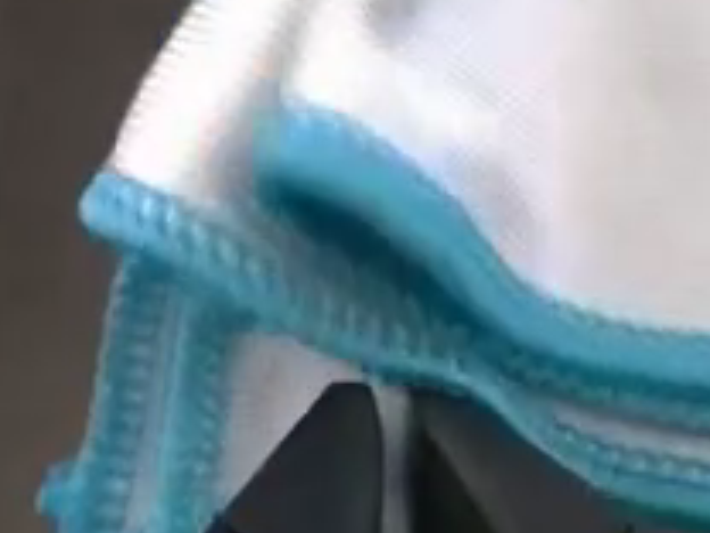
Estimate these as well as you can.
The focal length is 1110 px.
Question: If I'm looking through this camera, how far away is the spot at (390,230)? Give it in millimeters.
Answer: 102 millimeters

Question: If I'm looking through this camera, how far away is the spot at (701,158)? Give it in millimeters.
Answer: 122 millimeters

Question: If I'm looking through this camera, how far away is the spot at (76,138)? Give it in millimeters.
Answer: 145 millimeters

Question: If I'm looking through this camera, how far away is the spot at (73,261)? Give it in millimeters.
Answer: 137 millimeters

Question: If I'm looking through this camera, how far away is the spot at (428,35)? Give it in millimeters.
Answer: 123 millimeters

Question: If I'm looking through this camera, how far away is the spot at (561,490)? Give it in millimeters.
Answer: 81 millimeters

